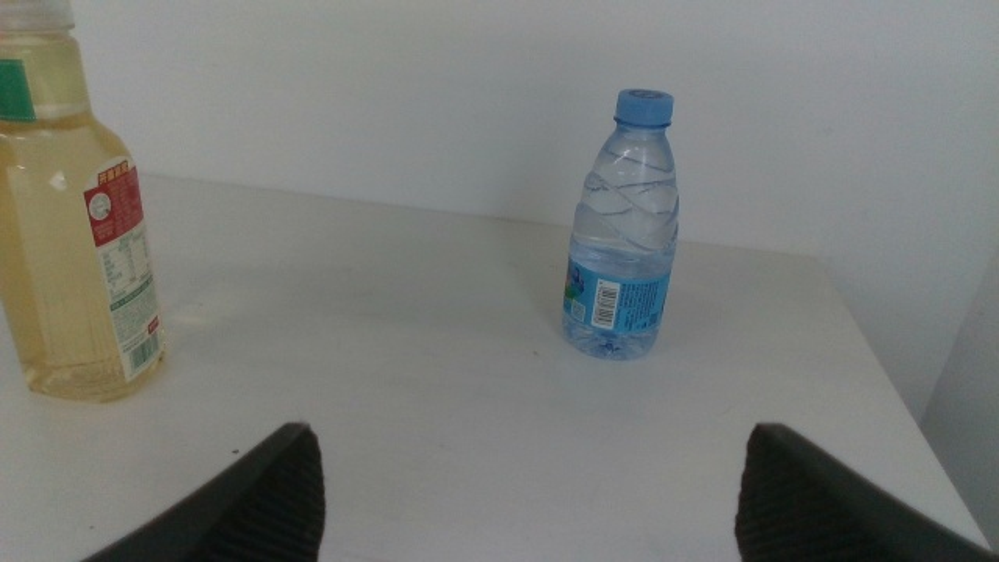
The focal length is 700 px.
Measured from the fingertips, the yellowish bottle @ 71,234 is 0.304m away.
